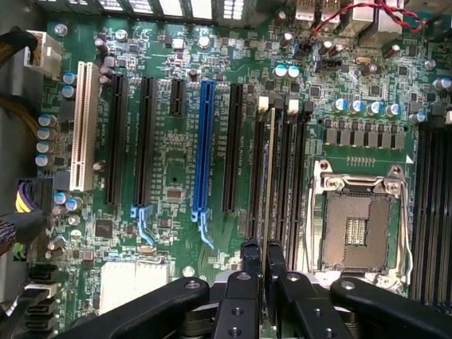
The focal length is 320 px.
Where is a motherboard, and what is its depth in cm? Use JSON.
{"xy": [194, 139], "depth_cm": 22.5}
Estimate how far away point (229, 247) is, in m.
0.23
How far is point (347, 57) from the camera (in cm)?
23.2
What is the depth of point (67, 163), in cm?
21.9
